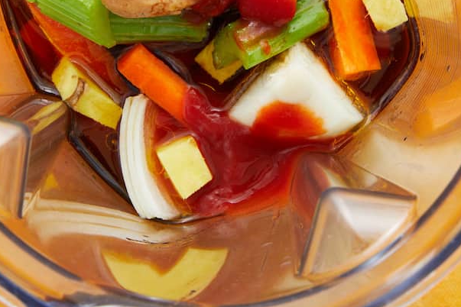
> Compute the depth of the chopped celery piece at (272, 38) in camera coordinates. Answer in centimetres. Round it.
29
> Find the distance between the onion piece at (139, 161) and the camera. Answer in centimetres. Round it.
30
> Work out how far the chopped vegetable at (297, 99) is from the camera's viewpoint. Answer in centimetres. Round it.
29
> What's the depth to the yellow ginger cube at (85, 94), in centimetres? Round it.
30
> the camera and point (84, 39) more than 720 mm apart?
no
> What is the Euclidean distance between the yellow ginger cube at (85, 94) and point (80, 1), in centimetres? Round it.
3
